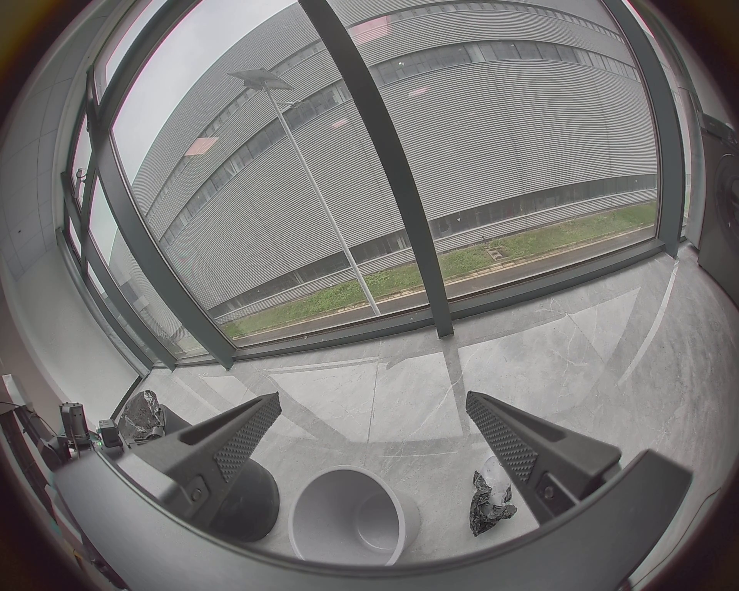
[INFO] estimated depth of point (331, 351): 94.9 cm
[INFO] point (536, 412) z distance from camera: 38.4 cm
[INFO] depth of point (323, 353): 95.6 cm
[INFO] point (323, 379) distance from viewpoint: 82.3 cm
[INFO] estimated depth of point (316, 409): 71.0 cm
[INFO] point (520, 174) camera depth: 48.8 cm
[INFO] lens-to-point (427, 372) distance: 65.4 cm
